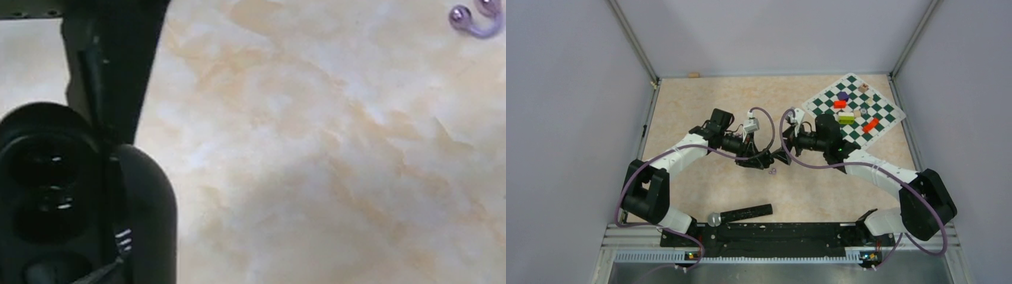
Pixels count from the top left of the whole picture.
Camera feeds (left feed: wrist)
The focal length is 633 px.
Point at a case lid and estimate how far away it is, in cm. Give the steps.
Location: (152, 238)
Edge pixels: (124, 256), (177, 253)
Size in the image = sqrt((177 - 124)**2 + (256 - 253)**2) = 53 px
True size ~ 1.4 cm
Depth = focal length * true size / size in the image = 633 * 1.4 / 53 = 16.7 cm
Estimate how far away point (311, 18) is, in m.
0.377
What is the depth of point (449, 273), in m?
0.305
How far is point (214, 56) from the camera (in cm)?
37.8
